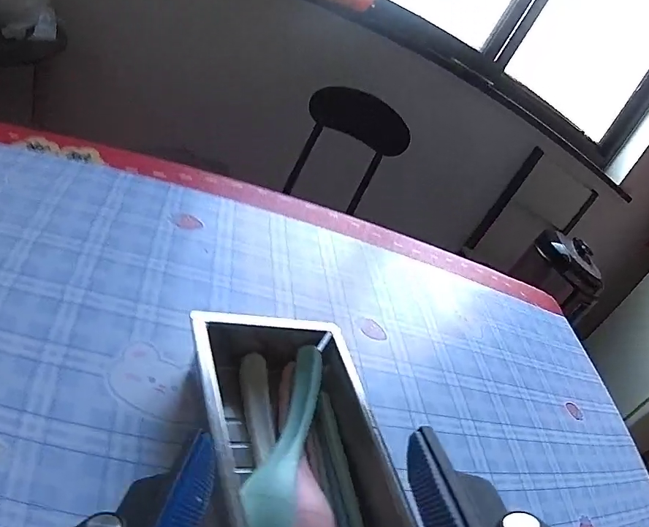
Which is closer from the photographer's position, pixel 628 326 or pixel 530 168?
pixel 530 168

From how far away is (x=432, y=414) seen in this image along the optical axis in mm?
327

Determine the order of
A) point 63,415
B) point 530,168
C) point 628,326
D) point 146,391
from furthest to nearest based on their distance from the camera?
point 628,326 > point 530,168 > point 146,391 > point 63,415

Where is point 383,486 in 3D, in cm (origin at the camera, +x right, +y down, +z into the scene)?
(3.2, 11.7, 21.6)

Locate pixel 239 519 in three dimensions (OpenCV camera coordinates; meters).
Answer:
(-0.036, 0.106, 0.163)

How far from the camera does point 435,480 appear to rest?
3.46 inches

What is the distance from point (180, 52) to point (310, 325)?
0.961 metres

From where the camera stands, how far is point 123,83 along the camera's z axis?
994mm

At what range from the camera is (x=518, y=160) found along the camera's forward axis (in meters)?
1.332

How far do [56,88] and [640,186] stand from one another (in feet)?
6.477

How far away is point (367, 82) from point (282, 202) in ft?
2.567

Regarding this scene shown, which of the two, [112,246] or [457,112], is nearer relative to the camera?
[112,246]

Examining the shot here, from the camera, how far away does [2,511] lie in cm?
14.4

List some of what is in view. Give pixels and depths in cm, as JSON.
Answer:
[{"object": "tray", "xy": [370, 438], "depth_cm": 23.4}]

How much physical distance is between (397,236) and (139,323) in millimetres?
349

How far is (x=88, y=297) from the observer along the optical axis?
0.876ft

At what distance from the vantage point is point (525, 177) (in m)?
1.363

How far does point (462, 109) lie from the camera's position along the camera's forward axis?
1207mm
